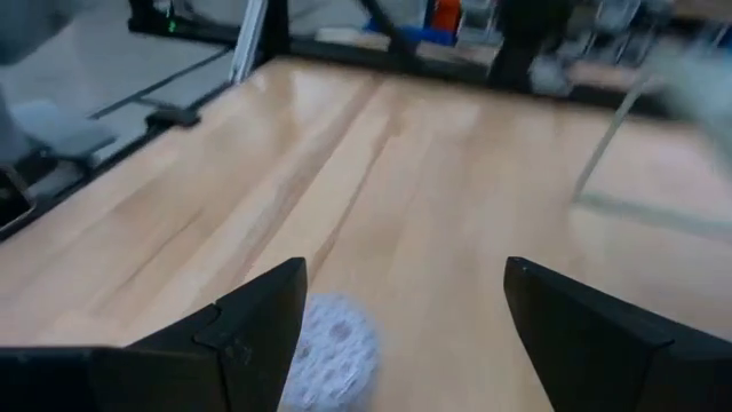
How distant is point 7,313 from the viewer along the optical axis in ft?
0.746

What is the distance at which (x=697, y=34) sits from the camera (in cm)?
188.8

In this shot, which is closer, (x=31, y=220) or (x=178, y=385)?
(x=178, y=385)

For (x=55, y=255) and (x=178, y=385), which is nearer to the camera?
(x=178, y=385)

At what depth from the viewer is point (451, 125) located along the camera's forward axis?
1.475 feet

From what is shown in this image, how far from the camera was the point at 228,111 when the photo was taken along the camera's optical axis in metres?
0.446

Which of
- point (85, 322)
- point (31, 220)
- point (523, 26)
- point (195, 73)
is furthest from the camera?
point (195, 73)

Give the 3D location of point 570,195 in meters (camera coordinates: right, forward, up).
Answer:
(0.194, 0.354, 0.012)

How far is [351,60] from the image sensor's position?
56.0 cm

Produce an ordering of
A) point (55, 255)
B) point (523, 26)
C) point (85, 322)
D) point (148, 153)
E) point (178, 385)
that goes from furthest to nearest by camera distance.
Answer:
1. point (523, 26)
2. point (148, 153)
3. point (55, 255)
4. point (85, 322)
5. point (178, 385)

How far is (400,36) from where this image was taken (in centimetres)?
51.9

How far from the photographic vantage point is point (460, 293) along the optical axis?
0.259 m

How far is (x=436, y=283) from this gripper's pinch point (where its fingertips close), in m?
0.164

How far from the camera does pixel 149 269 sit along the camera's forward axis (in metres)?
0.259

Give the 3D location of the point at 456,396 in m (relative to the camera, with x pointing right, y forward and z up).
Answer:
(0.049, 0.205, -0.105)

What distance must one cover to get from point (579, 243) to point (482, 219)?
0.264 feet

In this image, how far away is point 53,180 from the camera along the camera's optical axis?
0.310 metres

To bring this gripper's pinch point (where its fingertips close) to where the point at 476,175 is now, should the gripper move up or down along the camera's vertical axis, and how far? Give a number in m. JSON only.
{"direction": "up", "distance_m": 0.051}

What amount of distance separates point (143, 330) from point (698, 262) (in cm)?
40.9

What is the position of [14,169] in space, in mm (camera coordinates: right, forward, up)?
(-265, 273, 28)

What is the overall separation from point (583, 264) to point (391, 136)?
23.3 centimetres

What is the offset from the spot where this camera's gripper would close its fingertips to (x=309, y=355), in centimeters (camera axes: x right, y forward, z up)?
(-3.9, 6.6, -5.1)

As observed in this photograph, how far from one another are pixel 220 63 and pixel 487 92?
16.23 inches

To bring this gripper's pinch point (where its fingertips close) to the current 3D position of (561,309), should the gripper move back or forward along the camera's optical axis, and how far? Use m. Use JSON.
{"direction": "back", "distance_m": 0.030}

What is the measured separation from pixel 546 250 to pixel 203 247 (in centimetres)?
26.8

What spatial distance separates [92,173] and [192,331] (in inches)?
14.12
